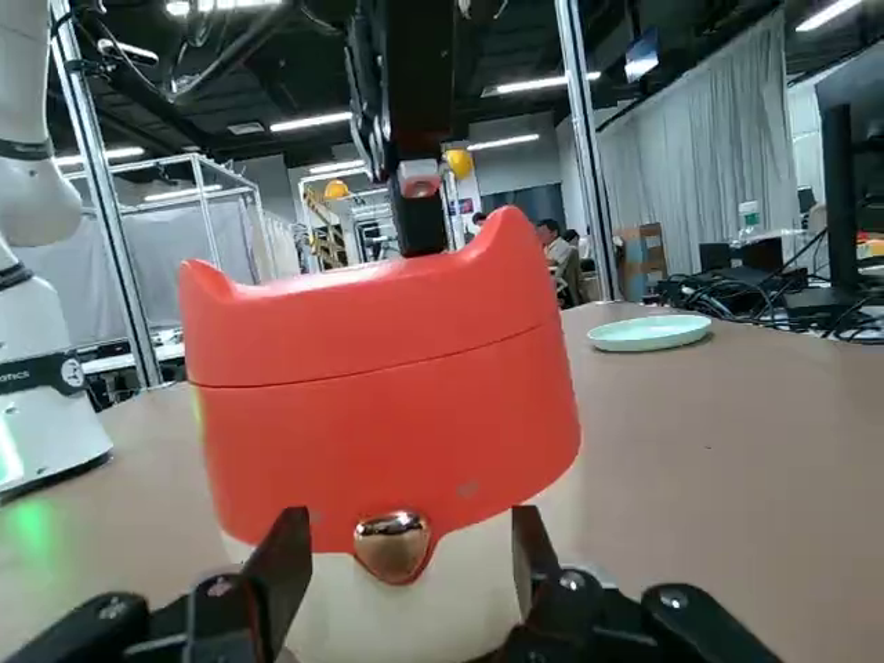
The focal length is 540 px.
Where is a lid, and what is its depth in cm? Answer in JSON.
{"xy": [373, 316], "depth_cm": 17.9}
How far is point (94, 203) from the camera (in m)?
1.28
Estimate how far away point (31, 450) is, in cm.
59.9
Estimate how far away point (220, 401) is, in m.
0.20
